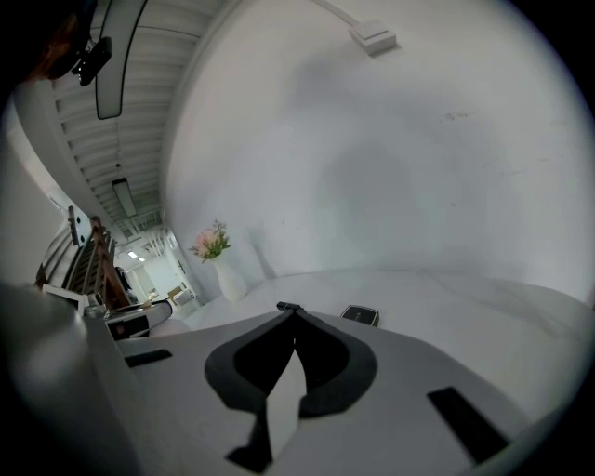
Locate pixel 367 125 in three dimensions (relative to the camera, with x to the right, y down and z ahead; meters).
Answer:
(0.163, -0.266, 0.253)

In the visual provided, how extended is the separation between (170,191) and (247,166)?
156.6 cm

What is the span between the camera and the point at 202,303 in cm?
288.8

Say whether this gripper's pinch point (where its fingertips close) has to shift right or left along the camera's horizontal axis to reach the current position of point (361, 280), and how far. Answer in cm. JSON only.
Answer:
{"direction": "right", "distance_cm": 17.8}

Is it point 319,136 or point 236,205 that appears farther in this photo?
point 236,205

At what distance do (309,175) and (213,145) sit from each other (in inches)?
22.49

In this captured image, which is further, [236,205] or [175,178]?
[175,178]

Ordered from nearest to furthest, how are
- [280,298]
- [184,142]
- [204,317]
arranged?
[280,298] → [204,317] → [184,142]

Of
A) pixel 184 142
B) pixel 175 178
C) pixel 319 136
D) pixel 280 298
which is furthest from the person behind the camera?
pixel 175 178

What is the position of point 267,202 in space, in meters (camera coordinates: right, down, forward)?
(-0.115, -0.139, 0.517)

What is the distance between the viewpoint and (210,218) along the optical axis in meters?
0.840

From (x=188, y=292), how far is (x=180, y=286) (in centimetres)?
132.5

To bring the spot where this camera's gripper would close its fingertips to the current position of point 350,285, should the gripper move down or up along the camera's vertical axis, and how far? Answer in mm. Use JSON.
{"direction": "down", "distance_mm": 71}

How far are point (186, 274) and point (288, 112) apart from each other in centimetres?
346.8

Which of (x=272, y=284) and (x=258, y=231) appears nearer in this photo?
(x=272, y=284)

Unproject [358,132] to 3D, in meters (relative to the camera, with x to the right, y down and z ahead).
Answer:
(0.145, -0.254, 0.272)

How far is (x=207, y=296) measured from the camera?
1.914 meters

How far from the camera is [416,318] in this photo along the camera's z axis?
17.6cm

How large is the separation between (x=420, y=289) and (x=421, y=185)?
0.226 metres

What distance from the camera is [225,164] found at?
0.569 meters

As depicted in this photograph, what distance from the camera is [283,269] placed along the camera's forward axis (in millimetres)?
609

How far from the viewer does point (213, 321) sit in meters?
0.424

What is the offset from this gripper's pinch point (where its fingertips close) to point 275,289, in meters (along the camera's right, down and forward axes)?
(-0.074, 0.134, 0.390)

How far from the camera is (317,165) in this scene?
14.29 inches

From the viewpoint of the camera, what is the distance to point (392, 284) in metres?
0.282

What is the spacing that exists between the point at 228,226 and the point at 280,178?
46.2 centimetres

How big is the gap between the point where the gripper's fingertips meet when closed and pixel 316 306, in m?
0.255
